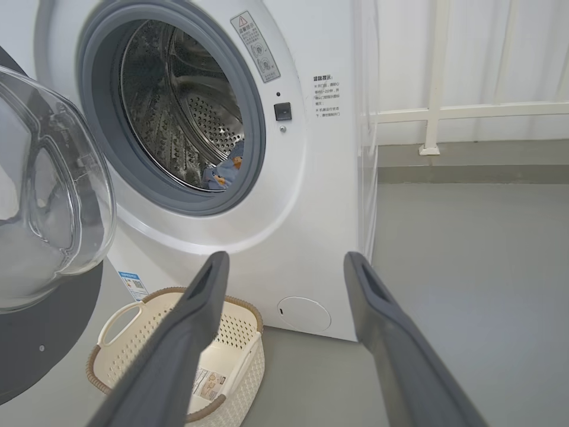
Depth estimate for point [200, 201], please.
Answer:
~19.3 inches
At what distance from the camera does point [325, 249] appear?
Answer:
~16.7 inches
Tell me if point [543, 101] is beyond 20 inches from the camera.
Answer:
Yes
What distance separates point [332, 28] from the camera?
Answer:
~10.9 inches
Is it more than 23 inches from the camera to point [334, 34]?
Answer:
No
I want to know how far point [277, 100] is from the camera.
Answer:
~13.7 inches
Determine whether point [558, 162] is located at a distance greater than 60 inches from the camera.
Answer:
No
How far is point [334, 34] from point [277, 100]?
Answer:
~3.8 inches
